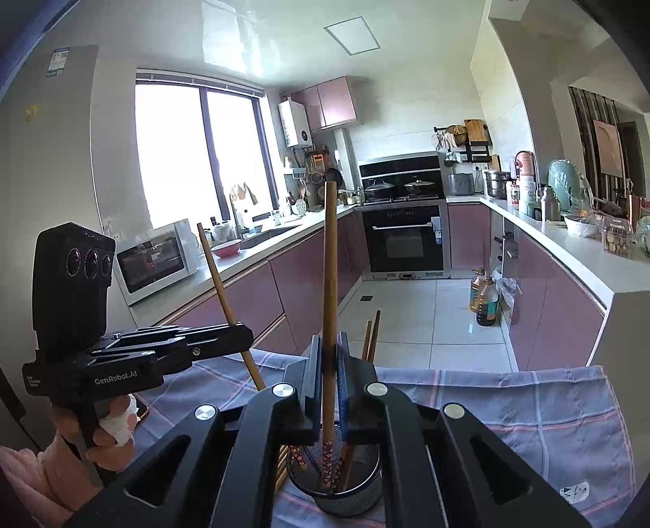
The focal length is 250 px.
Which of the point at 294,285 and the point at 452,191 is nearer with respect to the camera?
the point at 294,285

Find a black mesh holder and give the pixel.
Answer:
(345, 494)

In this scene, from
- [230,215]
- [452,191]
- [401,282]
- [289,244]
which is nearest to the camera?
[289,244]

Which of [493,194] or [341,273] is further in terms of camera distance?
[341,273]

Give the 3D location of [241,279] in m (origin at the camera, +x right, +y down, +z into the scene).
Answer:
(-0.375, -0.008, 1.072)

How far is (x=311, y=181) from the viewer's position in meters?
2.67

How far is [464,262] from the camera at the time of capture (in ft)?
7.05

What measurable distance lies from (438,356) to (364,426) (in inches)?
60.84

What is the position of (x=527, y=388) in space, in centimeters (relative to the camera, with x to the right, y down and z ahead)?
(30.0, 16.0, 25.5)

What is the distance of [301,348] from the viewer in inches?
60.25

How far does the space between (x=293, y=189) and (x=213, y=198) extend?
938mm

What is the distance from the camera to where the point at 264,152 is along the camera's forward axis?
88.57 inches

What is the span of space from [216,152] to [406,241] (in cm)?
191.9

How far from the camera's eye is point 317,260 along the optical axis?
68.98 inches

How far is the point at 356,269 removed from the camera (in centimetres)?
255.4

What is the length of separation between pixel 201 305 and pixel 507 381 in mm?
954

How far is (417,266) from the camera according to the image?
2373 millimetres

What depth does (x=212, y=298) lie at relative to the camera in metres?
0.92
